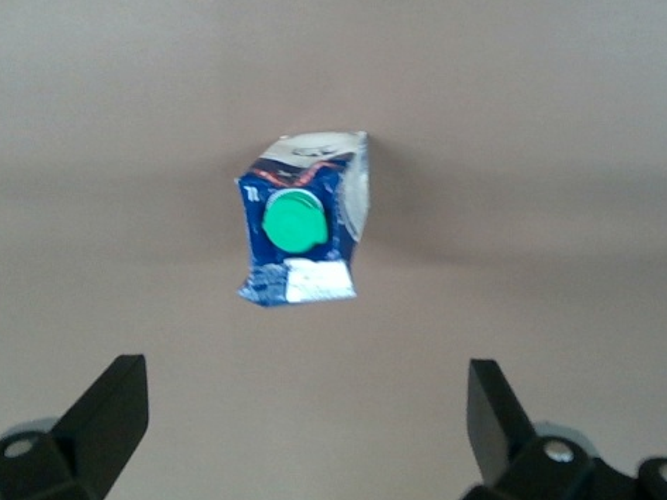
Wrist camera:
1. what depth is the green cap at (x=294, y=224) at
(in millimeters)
Around 299 millimeters
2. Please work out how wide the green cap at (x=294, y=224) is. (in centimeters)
Around 3.5 centimeters
